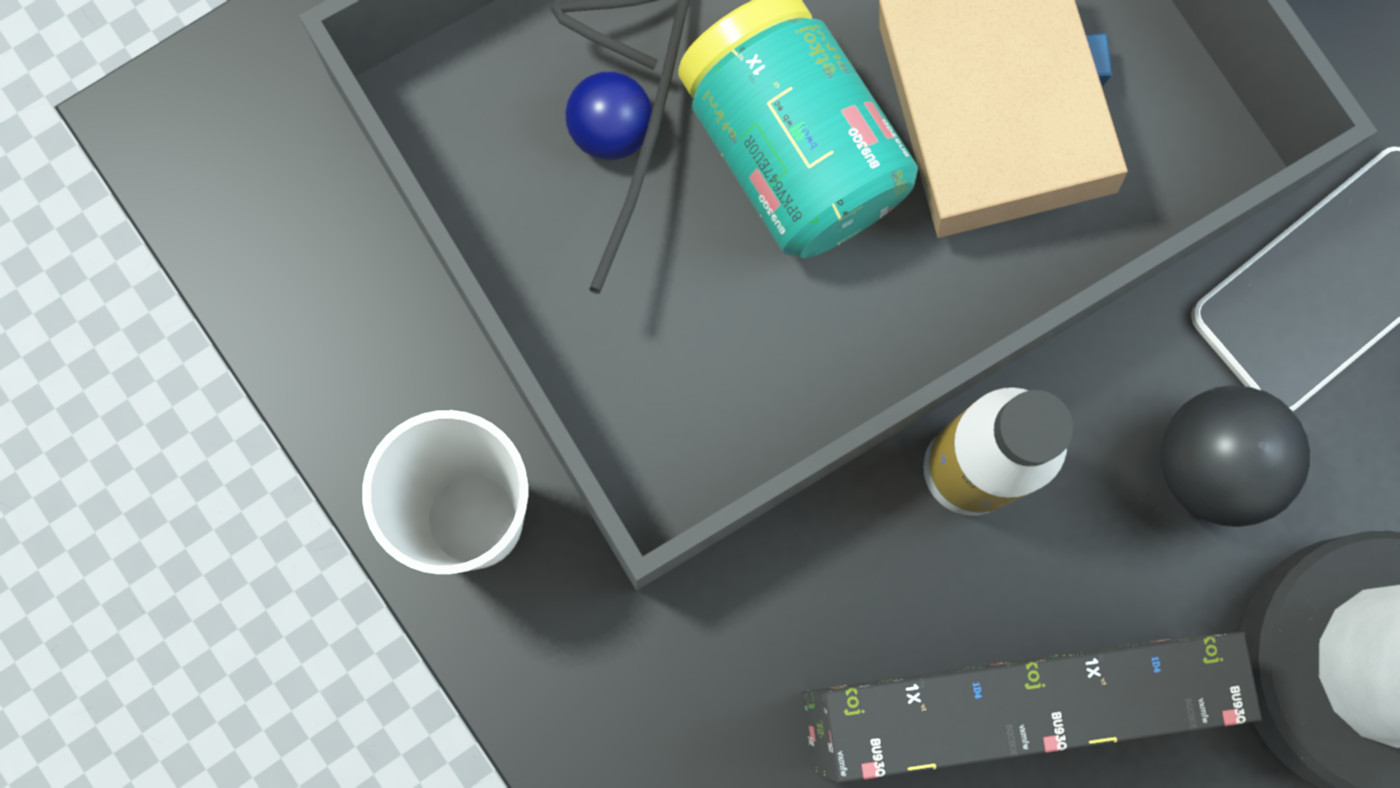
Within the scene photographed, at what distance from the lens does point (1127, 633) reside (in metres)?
0.76

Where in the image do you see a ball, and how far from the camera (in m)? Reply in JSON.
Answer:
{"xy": [1235, 456], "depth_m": 0.712}

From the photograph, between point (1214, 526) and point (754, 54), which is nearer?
point (754, 54)

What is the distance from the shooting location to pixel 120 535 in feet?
4.75

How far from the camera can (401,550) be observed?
0.65m

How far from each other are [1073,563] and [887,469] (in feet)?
0.33

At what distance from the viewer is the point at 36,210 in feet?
4.92

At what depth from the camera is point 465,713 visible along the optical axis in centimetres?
74.0

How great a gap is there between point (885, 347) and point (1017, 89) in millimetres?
138

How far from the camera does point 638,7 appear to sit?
804 millimetres

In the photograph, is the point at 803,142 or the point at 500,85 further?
the point at 500,85

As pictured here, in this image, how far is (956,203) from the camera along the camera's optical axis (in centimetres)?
73.9

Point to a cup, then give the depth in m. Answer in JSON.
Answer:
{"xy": [446, 493], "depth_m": 0.754}

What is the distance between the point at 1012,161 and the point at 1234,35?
0.468 ft

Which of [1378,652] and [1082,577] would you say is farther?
[1082,577]

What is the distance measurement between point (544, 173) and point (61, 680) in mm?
888

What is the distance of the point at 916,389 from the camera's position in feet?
2.54

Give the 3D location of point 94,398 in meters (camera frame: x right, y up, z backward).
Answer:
(-0.564, -0.004, -1.470)

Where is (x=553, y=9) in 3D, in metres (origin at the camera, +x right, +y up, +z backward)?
(-0.071, 0.185, -0.759)
